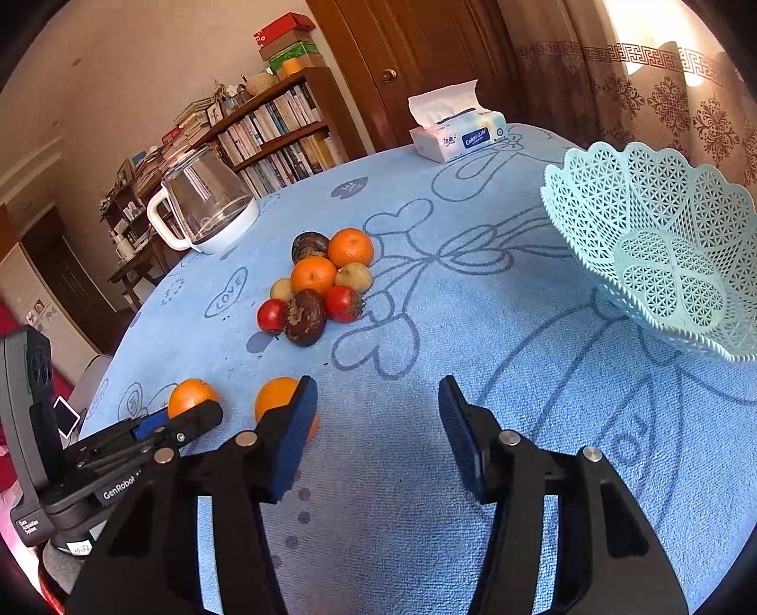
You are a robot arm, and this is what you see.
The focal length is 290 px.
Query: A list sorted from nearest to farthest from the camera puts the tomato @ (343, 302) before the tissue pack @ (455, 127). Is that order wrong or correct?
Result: Correct.
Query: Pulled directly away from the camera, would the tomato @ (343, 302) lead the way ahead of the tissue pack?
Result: No.
